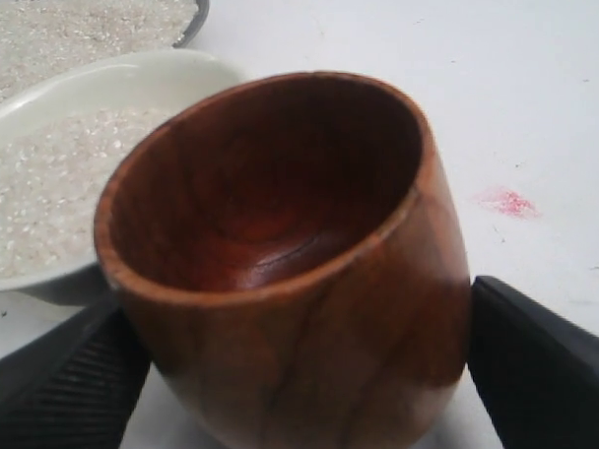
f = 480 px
Any white bowl in view? (Y/N)
Y

Find a wooden cup and give the pixel. Answer "null" if you can't see it.
(284, 267)

How far away from the viewer does pixel (278, 214) sit? Tell me briefly.
From where the picture was taken, pixel (278, 214) is about 14 cm away.

Could you work out the distance between pixel (424, 226) and pixel (546, 362)? Tell me briefly.
Pixel (546, 362) lies at a distance from pixel (424, 226) of about 3 cm.

